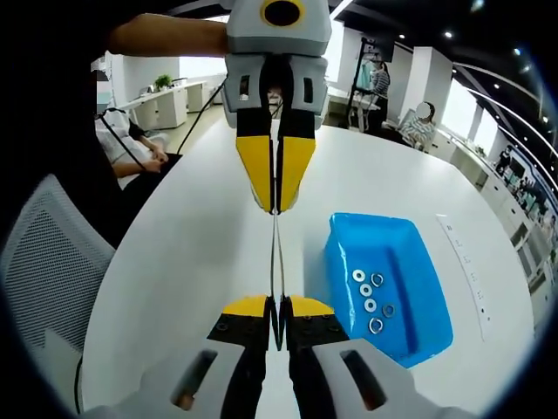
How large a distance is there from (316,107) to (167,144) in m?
1.096

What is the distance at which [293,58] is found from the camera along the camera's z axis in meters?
0.107

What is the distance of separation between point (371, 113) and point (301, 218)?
224.4 centimetres

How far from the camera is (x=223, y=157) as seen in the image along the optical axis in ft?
1.209

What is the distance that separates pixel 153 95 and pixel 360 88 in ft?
9.751

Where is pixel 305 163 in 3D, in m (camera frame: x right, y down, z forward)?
(0.016, -0.030, 0.109)

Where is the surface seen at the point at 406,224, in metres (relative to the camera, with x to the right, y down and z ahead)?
(0.164, 0.014, 0.197)

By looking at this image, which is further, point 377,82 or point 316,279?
point 377,82

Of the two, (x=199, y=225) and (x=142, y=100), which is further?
(x=142, y=100)

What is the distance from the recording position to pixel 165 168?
71.4cm

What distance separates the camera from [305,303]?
96 mm

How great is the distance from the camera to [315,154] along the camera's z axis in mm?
416

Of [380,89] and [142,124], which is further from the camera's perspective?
[142,124]

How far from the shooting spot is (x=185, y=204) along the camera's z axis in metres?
0.258

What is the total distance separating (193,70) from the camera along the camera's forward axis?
2903mm

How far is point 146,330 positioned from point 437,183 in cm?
72.5

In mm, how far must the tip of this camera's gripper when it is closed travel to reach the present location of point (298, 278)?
70

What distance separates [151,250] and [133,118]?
9.248 ft

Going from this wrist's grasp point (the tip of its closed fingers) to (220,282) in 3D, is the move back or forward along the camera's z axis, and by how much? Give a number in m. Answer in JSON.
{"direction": "forward", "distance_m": 0.054}

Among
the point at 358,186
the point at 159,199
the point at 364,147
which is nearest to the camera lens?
the point at 159,199

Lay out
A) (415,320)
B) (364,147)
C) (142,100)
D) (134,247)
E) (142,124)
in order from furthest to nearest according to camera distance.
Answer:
(142,124) > (142,100) > (364,147) > (134,247) > (415,320)

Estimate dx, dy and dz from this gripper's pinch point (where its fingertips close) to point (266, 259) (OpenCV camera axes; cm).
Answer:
(-1.9, -0.9, 8.1)

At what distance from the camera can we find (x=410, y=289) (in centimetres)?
17.0

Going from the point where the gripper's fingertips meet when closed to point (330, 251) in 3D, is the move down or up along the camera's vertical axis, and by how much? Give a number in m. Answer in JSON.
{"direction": "up", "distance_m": 0.020}

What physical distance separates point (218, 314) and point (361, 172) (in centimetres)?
38.2

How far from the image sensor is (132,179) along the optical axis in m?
0.585

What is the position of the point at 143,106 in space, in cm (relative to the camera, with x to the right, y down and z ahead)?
(-245.9, -194.1, 222.4)
